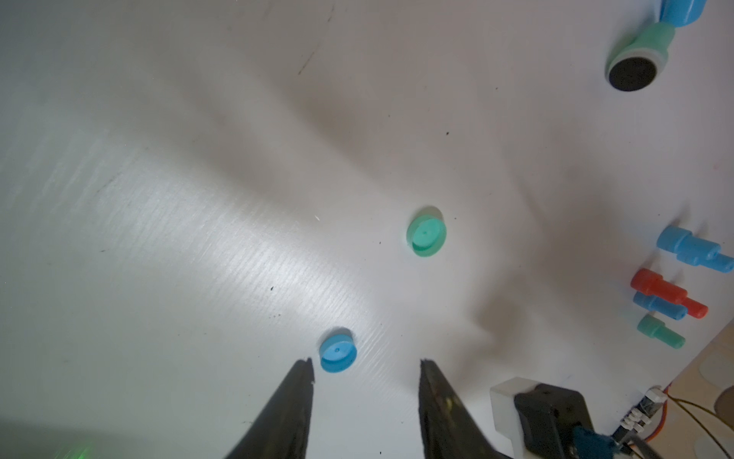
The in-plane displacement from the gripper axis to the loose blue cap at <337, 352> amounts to 2.0 cm left and 7.0 cm down.
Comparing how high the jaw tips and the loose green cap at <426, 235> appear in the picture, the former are lower.
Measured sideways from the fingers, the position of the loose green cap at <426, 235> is 4.2 cm right.
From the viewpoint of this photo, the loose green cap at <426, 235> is 17.4 cm away.
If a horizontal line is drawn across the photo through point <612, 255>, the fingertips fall below it.
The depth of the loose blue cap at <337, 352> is 18.5 cm.
